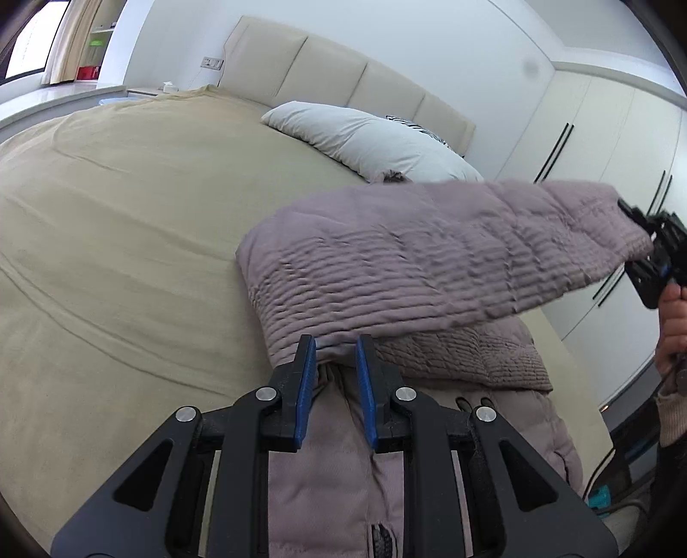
From this vantage point, how far off is the spot at x=332, y=316? In cm, please. Answer in a sentence.

It's 13.9 cm away.

I need the depth offset of the spot at x=239, y=74 relative to the spot at x=331, y=261, please. In cm, please. Answer in a sentence.

That's about 115.7 cm.

Quick one: depth of the spot at x=502, y=276? In cm, please. Tell me briefly.

Approximately 14.2 cm.

What is the distance between the spot at x=239, y=74 and the spot at x=331, y=261, measured point to point? In cm, please. Tell me briefly.

Just about 188.5 cm.

